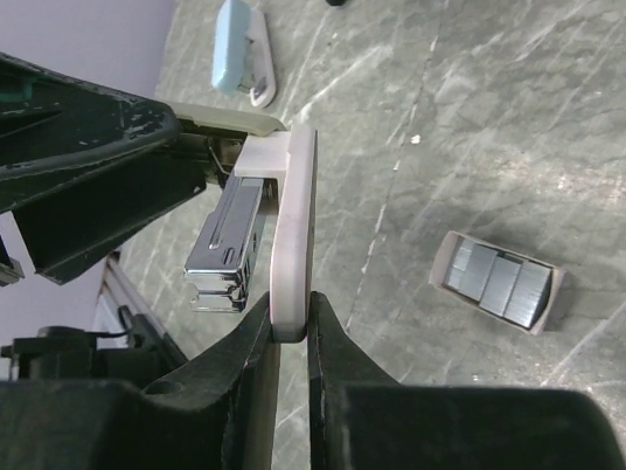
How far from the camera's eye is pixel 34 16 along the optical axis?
595 millimetres

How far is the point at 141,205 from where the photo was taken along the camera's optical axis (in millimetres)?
193

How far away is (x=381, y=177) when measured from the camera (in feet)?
0.951

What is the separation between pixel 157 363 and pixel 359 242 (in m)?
0.309

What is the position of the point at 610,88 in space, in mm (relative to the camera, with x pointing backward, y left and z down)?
(-193, -124, -61)

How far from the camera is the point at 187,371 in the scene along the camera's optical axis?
83mm

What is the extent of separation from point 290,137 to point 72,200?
0.313 ft

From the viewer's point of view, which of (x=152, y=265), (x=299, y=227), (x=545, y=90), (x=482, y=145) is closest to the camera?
(x=299, y=227)

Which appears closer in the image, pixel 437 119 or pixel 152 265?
pixel 437 119

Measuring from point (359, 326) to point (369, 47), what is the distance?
0.187m

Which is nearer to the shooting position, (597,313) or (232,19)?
(597,313)

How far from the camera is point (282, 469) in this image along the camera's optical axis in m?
0.111

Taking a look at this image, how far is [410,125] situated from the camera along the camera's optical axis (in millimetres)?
276

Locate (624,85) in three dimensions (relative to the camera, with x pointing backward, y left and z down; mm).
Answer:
(-188, -127, -61)

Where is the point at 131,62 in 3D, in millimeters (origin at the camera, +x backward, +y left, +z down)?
(-670, 264, -250)

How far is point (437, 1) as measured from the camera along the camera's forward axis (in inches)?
10.75

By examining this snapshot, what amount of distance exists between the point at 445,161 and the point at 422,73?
0.061 metres

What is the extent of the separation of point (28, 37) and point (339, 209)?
1.752 ft

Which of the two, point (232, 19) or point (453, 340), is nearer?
point (453, 340)

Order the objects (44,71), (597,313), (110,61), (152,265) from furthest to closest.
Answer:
1. (110,61)
2. (152,265)
3. (597,313)
4. (44,71)

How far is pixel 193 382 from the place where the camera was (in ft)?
0.249

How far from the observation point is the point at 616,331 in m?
0.178

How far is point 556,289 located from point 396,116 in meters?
0.145
